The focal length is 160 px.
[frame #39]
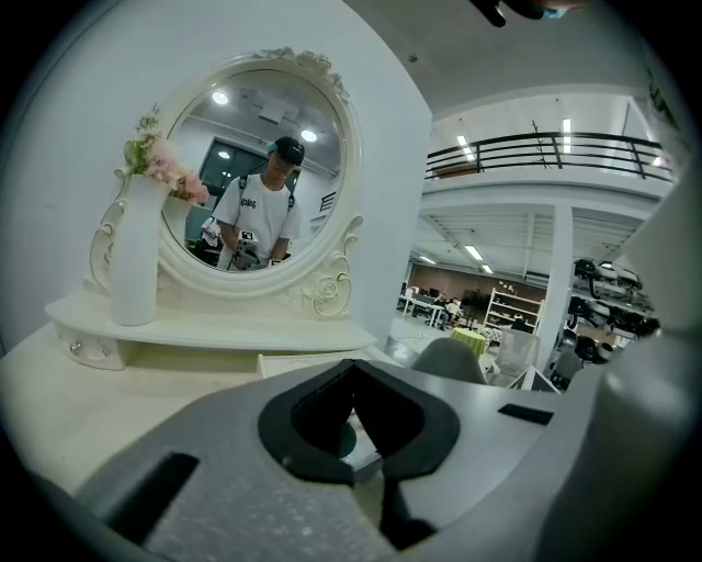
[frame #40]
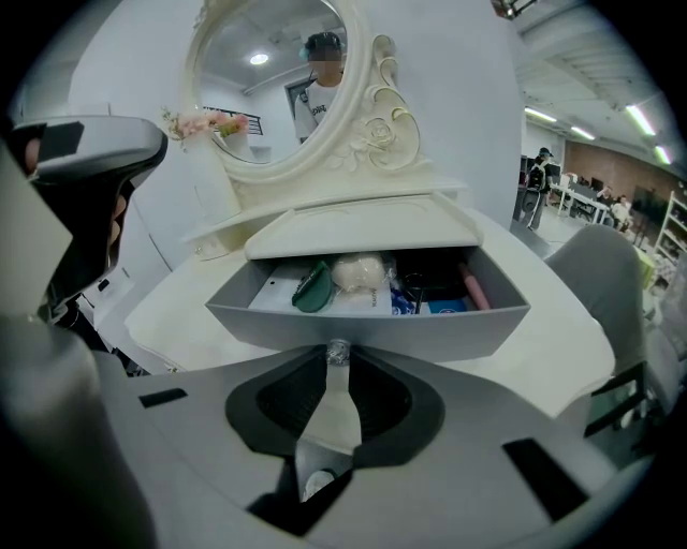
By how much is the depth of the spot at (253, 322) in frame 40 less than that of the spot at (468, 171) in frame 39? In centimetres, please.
204.8
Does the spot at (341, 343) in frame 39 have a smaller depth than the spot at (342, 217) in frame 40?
No
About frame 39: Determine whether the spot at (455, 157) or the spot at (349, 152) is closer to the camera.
spot at (349, 152)
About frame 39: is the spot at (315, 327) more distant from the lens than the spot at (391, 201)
No
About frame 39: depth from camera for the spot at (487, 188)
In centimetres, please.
174.7
